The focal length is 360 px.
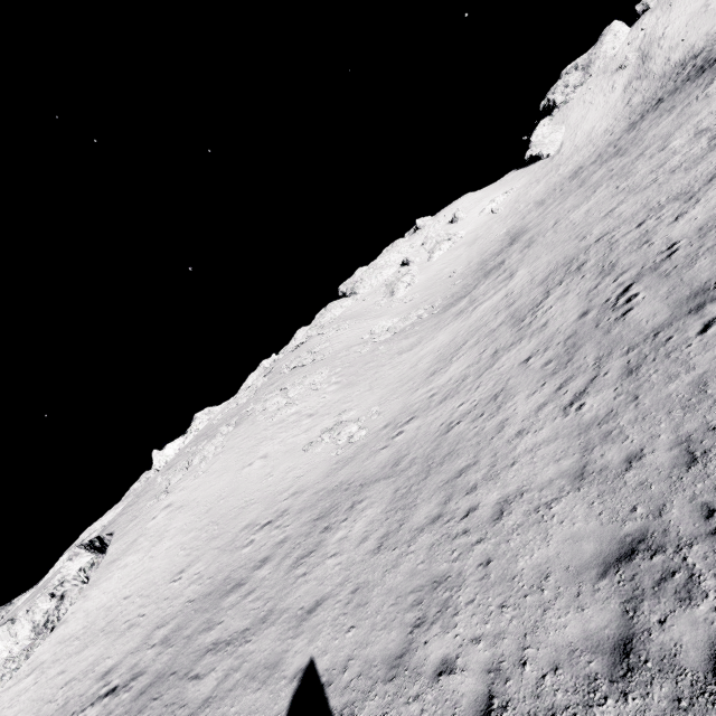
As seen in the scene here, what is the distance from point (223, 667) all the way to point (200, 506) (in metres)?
15.5

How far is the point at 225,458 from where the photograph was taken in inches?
1161

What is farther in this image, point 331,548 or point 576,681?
point 331,548

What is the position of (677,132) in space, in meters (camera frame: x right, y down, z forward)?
(30.67, -21.65, 34.38)

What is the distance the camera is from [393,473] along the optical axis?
1509cm

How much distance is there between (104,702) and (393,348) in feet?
89.2

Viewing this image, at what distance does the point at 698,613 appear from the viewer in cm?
491

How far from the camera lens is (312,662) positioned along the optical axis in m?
8.69

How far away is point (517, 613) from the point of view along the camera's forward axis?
259 inches

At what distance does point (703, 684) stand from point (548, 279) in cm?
2269

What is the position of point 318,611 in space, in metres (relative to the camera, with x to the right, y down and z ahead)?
(-1.14, 7.29, 10.30)

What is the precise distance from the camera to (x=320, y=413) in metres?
27.8

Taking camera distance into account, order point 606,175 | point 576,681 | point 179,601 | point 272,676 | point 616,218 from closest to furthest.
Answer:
point 576,681 < point 272,676 < point 179,601 < point 616,218 < point 606,175

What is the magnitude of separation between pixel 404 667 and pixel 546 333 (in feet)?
47.8

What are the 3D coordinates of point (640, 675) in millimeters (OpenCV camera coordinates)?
(3767, 4229, 4773)

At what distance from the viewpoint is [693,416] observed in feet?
25.4

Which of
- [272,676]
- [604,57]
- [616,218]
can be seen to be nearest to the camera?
[272,676]

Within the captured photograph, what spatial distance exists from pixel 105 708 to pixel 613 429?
18.6 meters

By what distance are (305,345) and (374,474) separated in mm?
39207

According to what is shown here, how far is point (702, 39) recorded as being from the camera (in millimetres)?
58438

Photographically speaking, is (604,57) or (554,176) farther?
(604,57)

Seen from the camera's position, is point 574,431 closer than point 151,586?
Yes

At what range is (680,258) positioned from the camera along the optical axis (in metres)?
13.8
